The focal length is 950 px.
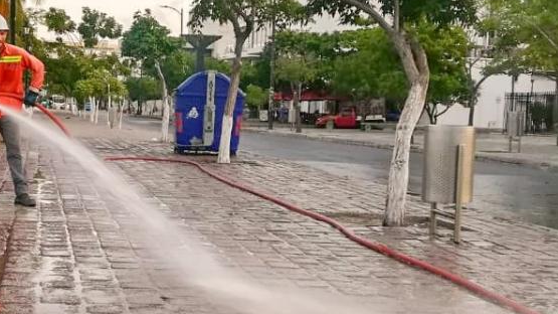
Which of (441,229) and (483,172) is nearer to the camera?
(441,229)

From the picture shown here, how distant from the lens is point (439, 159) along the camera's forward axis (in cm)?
939

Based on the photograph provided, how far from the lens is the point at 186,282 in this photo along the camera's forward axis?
21.8 ft

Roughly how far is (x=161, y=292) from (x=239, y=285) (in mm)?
670

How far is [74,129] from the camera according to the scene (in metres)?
37.6

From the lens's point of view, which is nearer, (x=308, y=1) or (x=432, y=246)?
(x=432, y=246)

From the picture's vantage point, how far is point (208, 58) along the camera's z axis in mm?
67421

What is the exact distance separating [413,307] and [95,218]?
4.55 meters

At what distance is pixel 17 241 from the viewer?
8.10 m

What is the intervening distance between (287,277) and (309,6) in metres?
4.77

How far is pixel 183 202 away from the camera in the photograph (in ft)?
38.9

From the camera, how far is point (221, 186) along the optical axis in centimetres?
1448

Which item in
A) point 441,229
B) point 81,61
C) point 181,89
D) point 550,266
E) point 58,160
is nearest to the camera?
point 550,266

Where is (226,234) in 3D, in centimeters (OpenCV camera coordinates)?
(-51, 76, 925)

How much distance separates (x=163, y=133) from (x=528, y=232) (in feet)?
61.5

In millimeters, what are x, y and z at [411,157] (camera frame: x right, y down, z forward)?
(3487, 20, 25734)

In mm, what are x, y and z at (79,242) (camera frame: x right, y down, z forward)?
(-1764, 754, 8267)

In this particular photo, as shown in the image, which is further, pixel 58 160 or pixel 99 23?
pixel 99 23

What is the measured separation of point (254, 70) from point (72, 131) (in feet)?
101

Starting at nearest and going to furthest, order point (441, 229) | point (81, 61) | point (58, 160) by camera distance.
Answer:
point (441, 229) → point (58, 160) → point (81, 61)

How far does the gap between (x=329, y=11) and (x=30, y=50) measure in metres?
27.3

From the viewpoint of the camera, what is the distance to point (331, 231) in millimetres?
9838

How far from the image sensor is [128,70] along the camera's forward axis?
56527 millimetres
